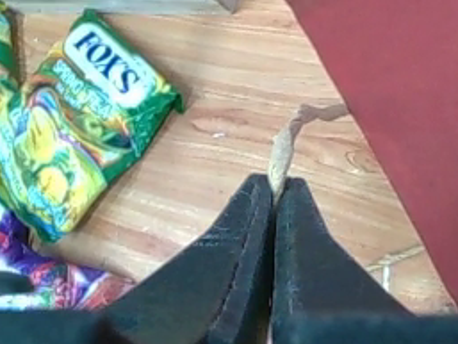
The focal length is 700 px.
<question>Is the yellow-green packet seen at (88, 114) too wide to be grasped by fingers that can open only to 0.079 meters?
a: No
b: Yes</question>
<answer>b</answer>
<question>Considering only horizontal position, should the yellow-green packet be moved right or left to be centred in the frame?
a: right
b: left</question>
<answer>a</answer>
